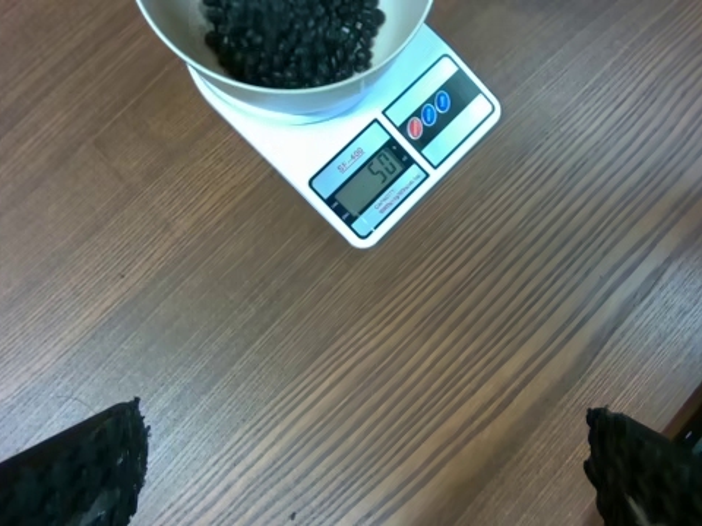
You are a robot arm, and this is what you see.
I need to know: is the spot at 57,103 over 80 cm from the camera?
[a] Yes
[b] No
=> b
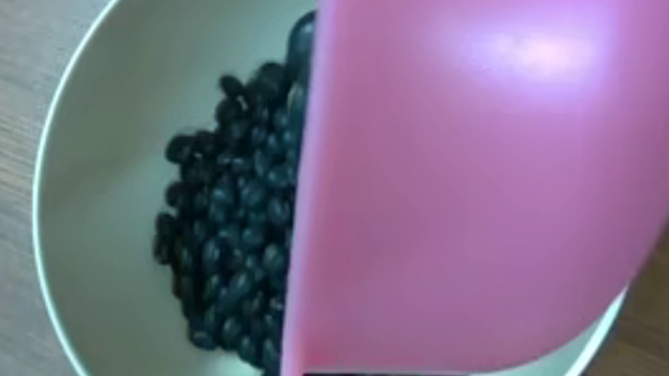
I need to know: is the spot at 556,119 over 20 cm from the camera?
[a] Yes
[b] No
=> b
